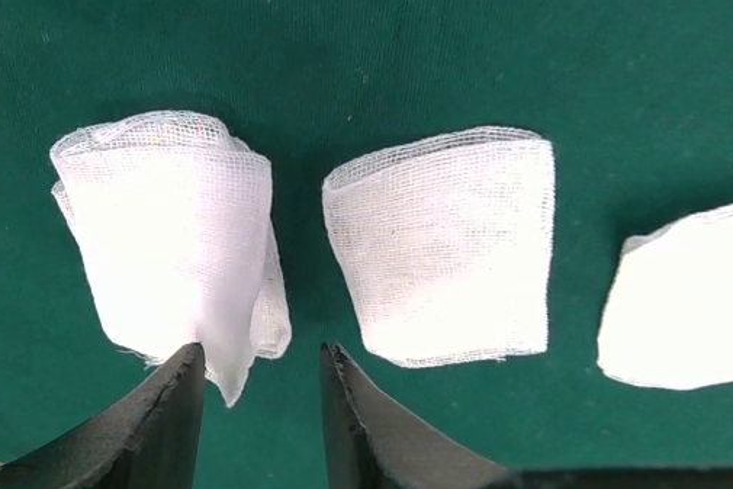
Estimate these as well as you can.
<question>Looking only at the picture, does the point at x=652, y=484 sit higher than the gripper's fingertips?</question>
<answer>No</answer>
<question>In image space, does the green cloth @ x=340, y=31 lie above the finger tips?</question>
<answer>Yes</answer>
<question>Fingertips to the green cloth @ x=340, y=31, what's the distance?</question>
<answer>About 8.0 centimeters</answer>
